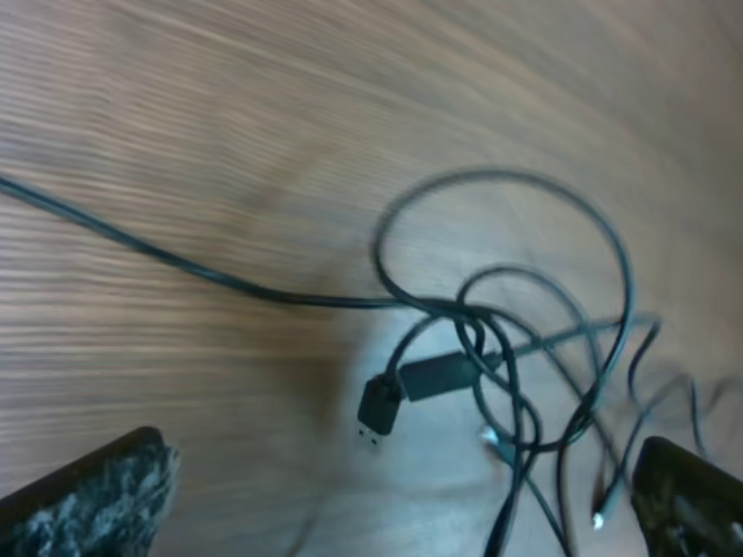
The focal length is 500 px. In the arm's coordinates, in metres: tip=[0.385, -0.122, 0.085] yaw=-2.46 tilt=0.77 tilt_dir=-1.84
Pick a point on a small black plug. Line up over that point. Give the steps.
Small black plug: at (381, 395)
Spot straight below the gripper: (228, 366)
Offset right in the picture: about 0.065 m
Offset up in the picture: about -0.021 m
Picture right, in the arm's axes = (cos(yaw), sin(yaw)) = (cos(-2.46), sin(-2.46)) = (-0.777, -0.630)
Picture up, in the arm's axes = (-sin(yaw), cos(yaw)) = (0.630, -0.777)
Move = offset right * picture right + offset up * picture up = 0.065 * (-0.777, -0.630) + (-0.021) * (0.630, -0.777) = (-0.064, -0.025) m
Target = tip + move = (0.385, -0.122) + (-0.064, -0.025) = (0.321, -0.147) m
Length of the move = sqrt((-0.064)^2 + (-0.025)^2) = 0.069 m
Lined up to begin with (within 0.02 m)? 0.069 >= 0.02, so no
